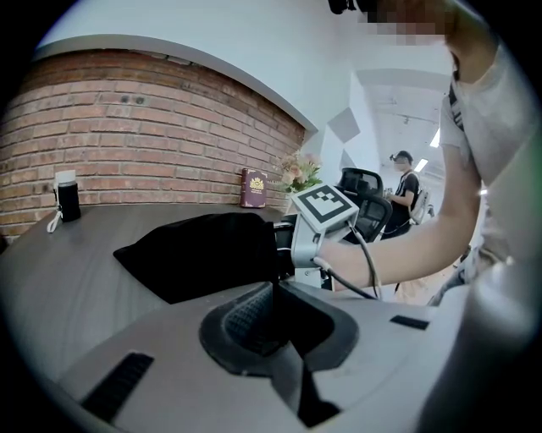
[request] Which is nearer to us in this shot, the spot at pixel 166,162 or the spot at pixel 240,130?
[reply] spot at pixel 166,162
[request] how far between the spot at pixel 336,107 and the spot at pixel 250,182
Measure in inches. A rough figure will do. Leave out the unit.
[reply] 34
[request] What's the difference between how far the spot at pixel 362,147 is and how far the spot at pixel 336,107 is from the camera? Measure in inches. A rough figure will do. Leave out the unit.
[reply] 28
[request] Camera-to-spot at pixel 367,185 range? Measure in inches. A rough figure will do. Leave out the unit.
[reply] 26
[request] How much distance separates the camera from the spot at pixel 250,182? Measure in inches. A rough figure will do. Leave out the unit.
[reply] 28
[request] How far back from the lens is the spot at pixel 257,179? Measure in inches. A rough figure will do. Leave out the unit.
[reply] 29
